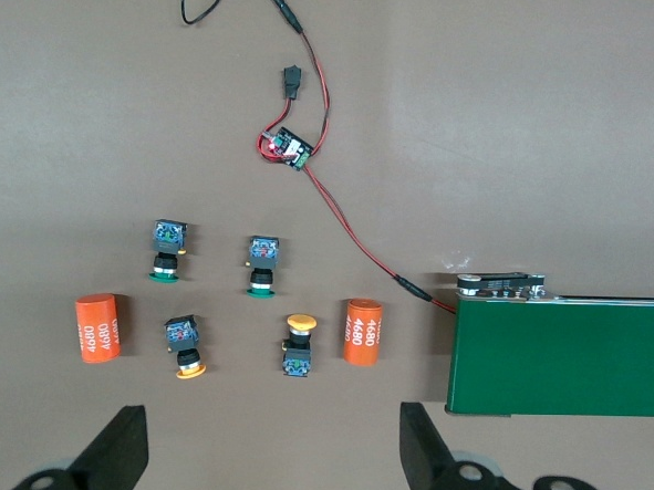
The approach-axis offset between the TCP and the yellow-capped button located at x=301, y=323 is 0.394 m.
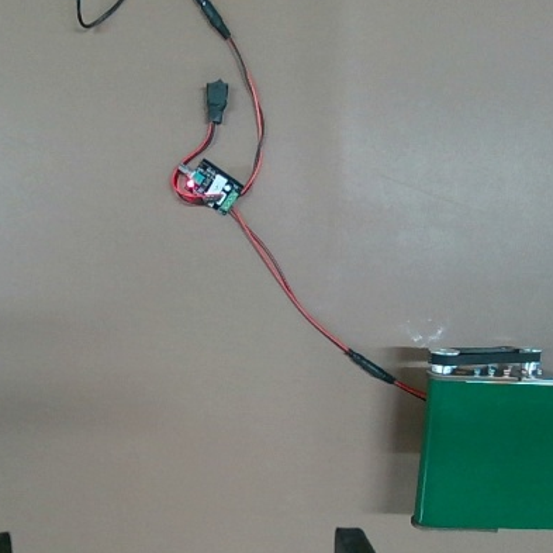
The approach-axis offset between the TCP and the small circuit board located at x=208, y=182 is 0.389 m.
